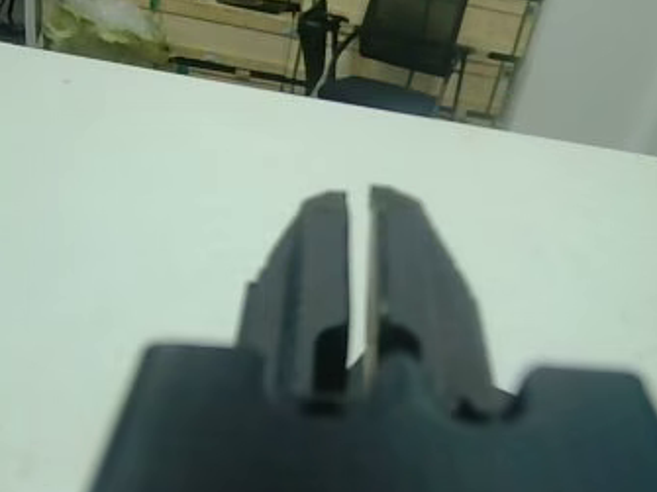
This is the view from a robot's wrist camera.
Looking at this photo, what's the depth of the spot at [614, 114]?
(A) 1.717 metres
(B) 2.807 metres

(B)

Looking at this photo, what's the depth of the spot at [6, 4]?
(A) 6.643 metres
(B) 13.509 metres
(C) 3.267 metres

(C)

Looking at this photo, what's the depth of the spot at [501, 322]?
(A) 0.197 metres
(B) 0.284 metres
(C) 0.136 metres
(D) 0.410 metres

(B)

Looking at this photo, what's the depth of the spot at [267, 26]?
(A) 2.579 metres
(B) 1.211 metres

(A)

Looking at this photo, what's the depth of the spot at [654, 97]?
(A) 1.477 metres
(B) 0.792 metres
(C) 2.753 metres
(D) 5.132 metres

(C)

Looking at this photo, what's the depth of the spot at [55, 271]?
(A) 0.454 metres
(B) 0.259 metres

(B)

